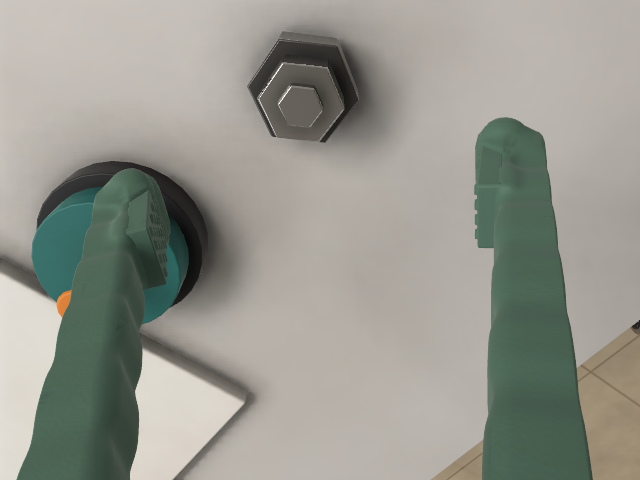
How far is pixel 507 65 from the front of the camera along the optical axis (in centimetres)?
26.3

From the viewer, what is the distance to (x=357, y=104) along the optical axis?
27.3 cm

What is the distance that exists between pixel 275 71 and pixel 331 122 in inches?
1.26

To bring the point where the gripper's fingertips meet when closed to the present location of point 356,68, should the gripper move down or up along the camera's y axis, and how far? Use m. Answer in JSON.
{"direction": "up", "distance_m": 0.064}

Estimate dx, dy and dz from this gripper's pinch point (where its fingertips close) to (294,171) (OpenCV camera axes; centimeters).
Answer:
(-1.3, -1.7, 11.9)

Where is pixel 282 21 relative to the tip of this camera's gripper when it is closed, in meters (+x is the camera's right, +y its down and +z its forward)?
(-0.017, -0.083, 0.083)

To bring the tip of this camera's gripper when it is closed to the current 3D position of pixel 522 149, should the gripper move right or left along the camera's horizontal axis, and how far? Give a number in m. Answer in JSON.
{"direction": "right", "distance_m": 0.055}

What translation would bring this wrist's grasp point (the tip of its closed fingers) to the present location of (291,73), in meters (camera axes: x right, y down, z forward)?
(-0.011, -0.050, 0.055)

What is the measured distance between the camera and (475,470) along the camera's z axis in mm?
1697

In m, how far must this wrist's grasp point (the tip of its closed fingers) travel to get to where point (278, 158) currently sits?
0.12

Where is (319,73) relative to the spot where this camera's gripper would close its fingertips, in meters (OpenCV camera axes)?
(0.001, -0.050, 0.055)

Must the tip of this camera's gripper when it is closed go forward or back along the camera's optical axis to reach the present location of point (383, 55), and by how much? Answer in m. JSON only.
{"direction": "forward", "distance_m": 0.089}

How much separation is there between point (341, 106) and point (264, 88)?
0.110 feet

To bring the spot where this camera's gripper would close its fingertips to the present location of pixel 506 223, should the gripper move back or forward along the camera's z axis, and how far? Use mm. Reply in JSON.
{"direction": "back", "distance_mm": 57}

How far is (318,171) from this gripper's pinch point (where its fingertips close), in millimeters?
120

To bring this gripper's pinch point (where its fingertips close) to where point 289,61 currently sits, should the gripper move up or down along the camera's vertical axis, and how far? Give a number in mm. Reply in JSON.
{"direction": "up", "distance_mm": 55}

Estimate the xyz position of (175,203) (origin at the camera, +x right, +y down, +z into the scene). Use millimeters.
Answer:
(-75, -19, 283)

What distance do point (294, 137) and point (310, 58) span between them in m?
0.04

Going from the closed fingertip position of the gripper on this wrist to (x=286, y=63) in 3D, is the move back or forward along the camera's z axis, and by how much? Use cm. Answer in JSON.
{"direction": "forward", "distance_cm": 5.3}

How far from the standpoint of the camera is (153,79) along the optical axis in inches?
10.61
